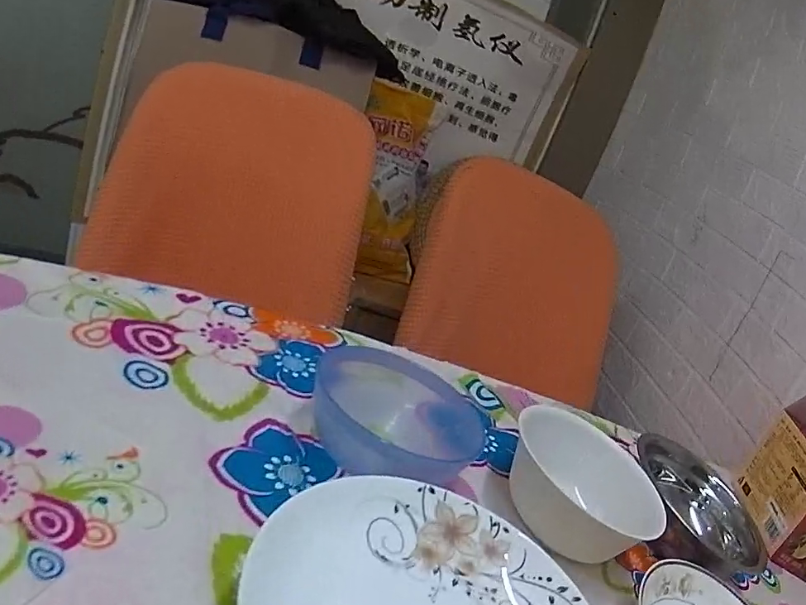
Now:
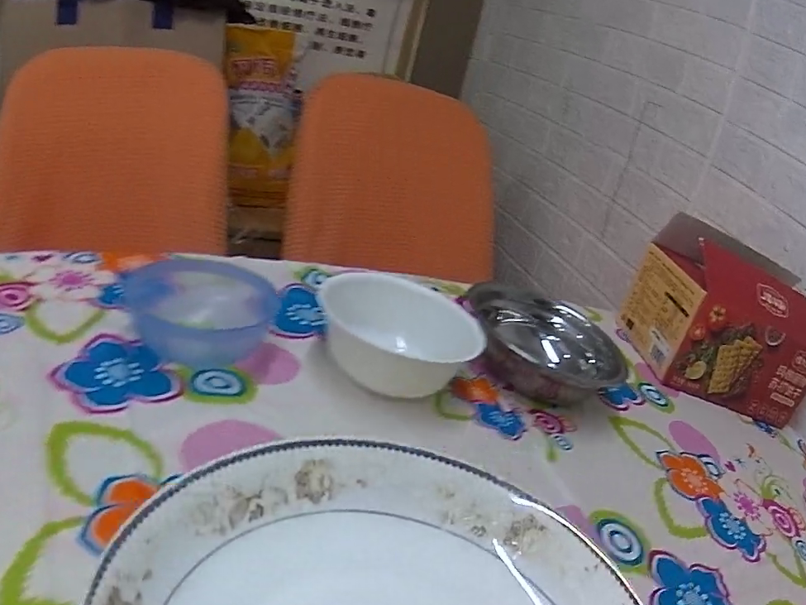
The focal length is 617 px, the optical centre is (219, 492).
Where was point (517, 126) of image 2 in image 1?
[639, 245]
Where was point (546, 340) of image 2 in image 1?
[692, 507]
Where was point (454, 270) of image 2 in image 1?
[566, 390]
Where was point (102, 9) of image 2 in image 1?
[252, 32]
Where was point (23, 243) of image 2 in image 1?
[129, 264]
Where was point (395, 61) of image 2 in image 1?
[526, 152]
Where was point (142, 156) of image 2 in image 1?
[276, 199]
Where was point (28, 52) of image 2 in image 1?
[165, 59]
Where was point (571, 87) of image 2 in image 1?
[703, 218]
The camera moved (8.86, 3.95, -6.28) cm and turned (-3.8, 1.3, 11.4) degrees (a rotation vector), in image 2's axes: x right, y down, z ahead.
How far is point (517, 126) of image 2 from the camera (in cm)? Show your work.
Match in image 1: (639, 245)
Lens distortion: too large to triangulate
Depth ≈ 99.1 cm
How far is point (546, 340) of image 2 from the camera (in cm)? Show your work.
Match in image 1: (692, 507)
Lens distortion: too large to triangulate
Depth ≈ 45.6 cm
